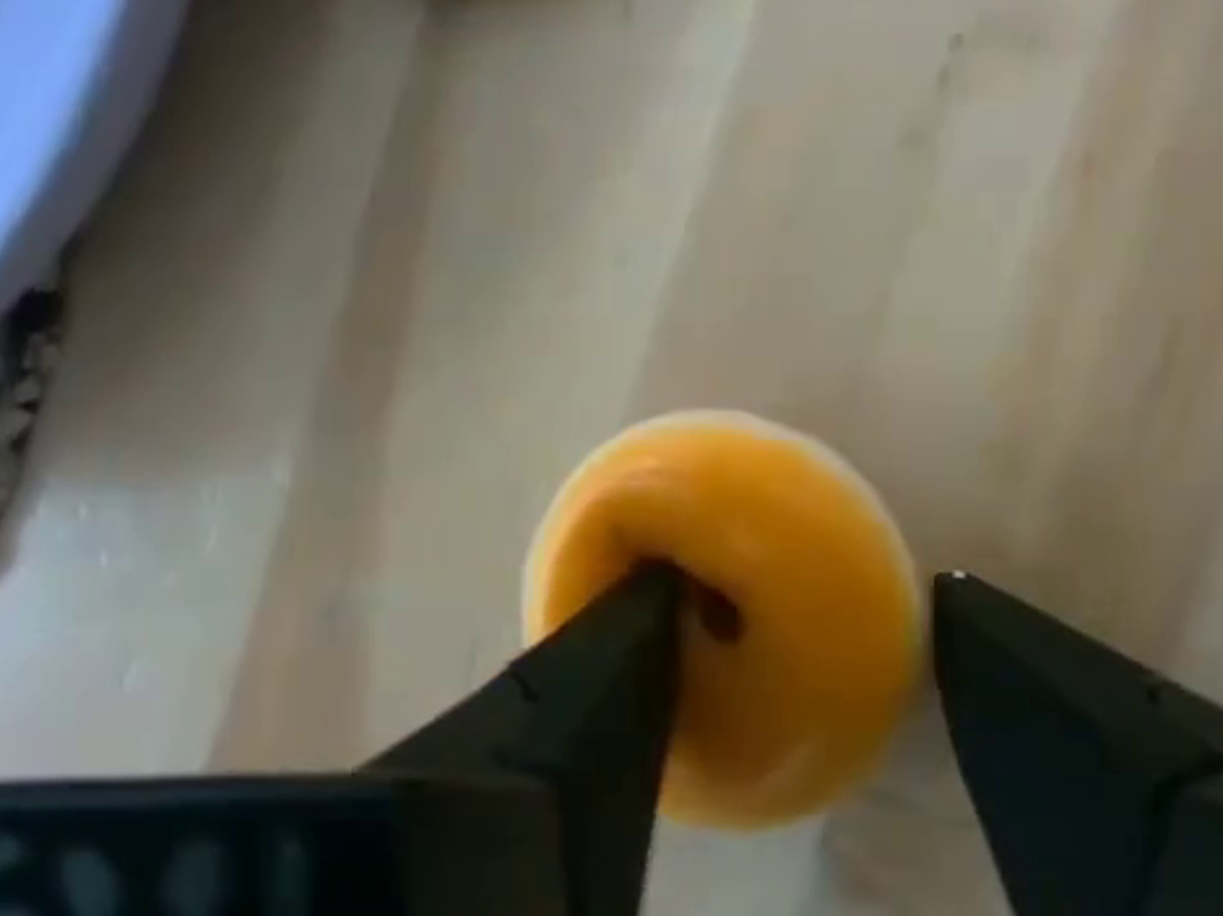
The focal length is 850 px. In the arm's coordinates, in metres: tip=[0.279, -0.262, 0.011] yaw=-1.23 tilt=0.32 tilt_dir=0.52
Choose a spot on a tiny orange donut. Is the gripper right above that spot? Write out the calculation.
Tiny orange donut: at (711, 490)
Going straight down, the gripper lands at: (812, 608)
Offset right in the image: about -0.011 m
Offset up in the image: about 0.017 m
Image right, in the arm's axes = (cos(yaw), sin(yaw)) = (cos(-1.23), sin(-1.23)) = (0.334, -0.942)
Image up, in the arm's axes = (-sin(yaw), cos(yaw)) = (0.942, 0.334)
Move = offset right * image right + offset up * image up = -0.011 * (0.334, -0.942) + 0.017 * (0.942, 0.334) = (0.012, 0.016) m
Goal = tip + move = (0.279, -0.262) + (0.012, 0.016) = (0.291, -0.246) m
Distance to move = sqrt(0.012^2 + 0.016^2) = 0.02000 m
Lined up (within 0.02 m)? 0.02000 >= 0.02, so no
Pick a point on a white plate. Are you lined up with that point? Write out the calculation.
White plate: at (29, 58)
Going straight down, the gripper lands at: (812, 608)
Offset right in the image: about -0.095 m
Offset up in the image: about 0.070 m
Image right, in the arm's axes = (cos(yaw), sin(yaw)) = (cos(-1.23), sin(-1.23)) = (0.334, -0.942)
Image up, in the arm's axes = (-sin(yaw), cos(yaw)) = (0.942, 0.334)
Move = offset right * image right + offset up * image up = -0.095 * (0.334, -0.942) + 0.070 * (0.942, 0.334) = (0.034, 0.113) m
Goal = tip + move = (0.279, -0.262) + (0.034, 0.113) = (0.313, -0.149) m
Distance to move = sqrt(0.034^2 + 0.113^2) = 0.118 m
Lined up (within 0.02 m)? 0.118 >= 0.02, so no
